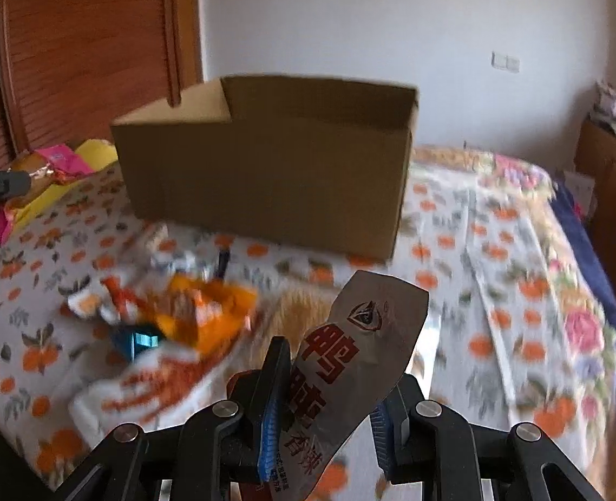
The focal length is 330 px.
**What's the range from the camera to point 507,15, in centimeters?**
From where the picture was taken, point 507,15 is about 126.8 cm away.

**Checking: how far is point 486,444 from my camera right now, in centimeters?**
Along the camera's viewing axis, point 486,444 is 6.1 cm out.

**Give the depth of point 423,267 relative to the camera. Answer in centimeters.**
Along the camera's viewing axis, point 423,267 is 29.2 cm out.

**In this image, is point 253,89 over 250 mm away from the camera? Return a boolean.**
true

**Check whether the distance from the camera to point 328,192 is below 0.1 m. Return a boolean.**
false

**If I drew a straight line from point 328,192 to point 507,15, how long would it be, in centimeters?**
Measured point to point, point 328,192 and point 507,15 are 195.3 cm apart.

